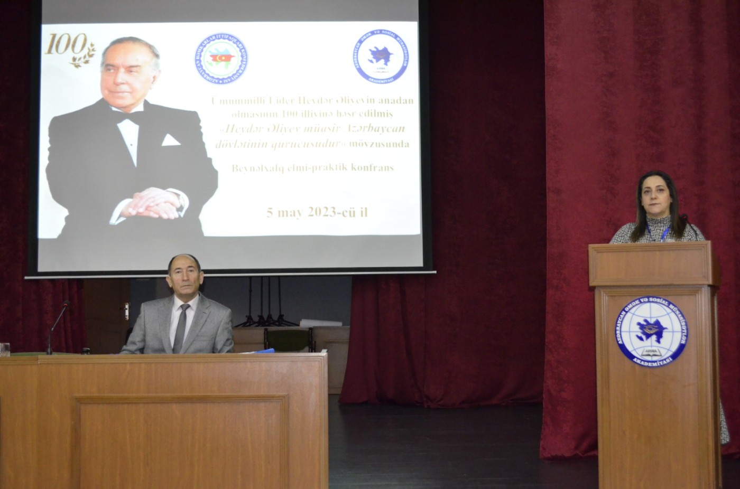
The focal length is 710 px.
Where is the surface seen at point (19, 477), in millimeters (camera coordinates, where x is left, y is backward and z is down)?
(1165, -2357, 777)

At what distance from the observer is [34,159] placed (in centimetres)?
489

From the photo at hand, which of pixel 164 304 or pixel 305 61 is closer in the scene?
pixel 164 304

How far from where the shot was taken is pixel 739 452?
12.8 ft

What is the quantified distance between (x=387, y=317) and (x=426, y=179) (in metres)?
1.29

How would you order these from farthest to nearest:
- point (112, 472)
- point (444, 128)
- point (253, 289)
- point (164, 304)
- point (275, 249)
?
point (253, 289) > point (444, 128) > point (275, 249) > point (164, 304) > point (112, 472)

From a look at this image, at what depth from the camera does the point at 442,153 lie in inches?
224

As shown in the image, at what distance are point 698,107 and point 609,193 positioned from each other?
0.73 m

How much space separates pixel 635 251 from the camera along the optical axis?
8.34 ft

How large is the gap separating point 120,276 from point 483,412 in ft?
9.24

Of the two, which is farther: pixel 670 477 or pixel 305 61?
pixel 305 61

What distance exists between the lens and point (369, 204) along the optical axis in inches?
193

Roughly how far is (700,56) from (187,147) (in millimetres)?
3315

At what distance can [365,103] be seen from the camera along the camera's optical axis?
195 inches

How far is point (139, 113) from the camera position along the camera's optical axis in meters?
4.93

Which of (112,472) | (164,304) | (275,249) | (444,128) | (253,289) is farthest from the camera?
(253,289)

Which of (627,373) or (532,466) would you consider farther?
(532,466)

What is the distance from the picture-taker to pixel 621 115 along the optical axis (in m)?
4.16

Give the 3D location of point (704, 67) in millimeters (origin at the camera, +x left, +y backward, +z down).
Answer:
(-1963, -4160, -1038)

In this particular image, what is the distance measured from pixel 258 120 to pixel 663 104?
2.61 metres

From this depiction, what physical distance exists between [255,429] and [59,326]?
373 cm

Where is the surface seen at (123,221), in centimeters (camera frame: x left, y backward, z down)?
(170, -488, -16)

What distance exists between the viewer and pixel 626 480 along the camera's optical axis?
2477mm
